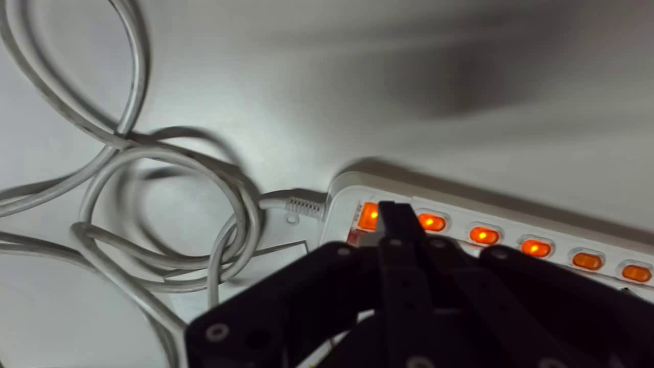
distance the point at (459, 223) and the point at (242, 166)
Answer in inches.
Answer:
Roughly 6.7 inches in a straight line.
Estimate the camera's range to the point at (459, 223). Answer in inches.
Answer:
About 10.8 inches from the camera.
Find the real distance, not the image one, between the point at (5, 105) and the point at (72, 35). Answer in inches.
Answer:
About 3.0 inches, straight-line.
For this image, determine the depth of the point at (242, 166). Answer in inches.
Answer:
11.6 inches from the camera.
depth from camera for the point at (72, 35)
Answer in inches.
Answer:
The camera is 10.3 inches from the point at (72, 35).
